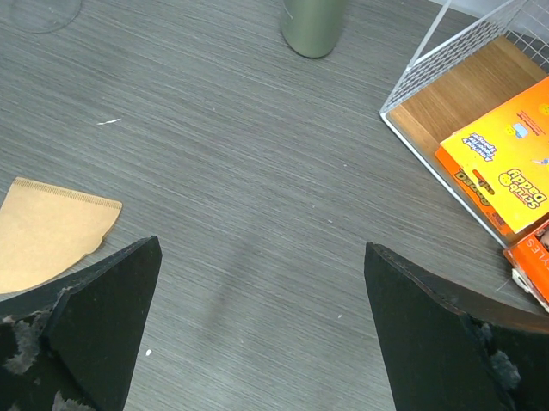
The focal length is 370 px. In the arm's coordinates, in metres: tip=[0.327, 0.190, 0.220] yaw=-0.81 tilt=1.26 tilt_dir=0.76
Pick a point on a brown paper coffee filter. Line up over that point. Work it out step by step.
Brown paper coffee filter: at (53, 223)
Going straight down, the gripper lands at: (260, 309)
Error right in the image ≈ -0.202 m
Error up in the image ≈ 0.076 m
Image right, in the arm's axes = (cos(yaw), sin(yaw)) = (cos(-0.81), sin(-0.81)) = (0.689, -0.724)
Image up, in the arm's axes = (-sin(yaw), cos(yaw)) = (0.724, 0.689)
Move = error right * image right + error up * image up = -0.202 * (0.689, -0.724) + 0.076 * (0.724, 0.689) = (-0.084, 0.199) m
Goal = tip + move = (0.327, 0.190) + (-0.084, 0.199) = (0.243, 0.389) m
Distance to move = sqrt((-0.084)^2 + 0.199^2) = 0.216 m
Lined up to begin with (within 0.02 m)? 0.216 >= 0.02, so no
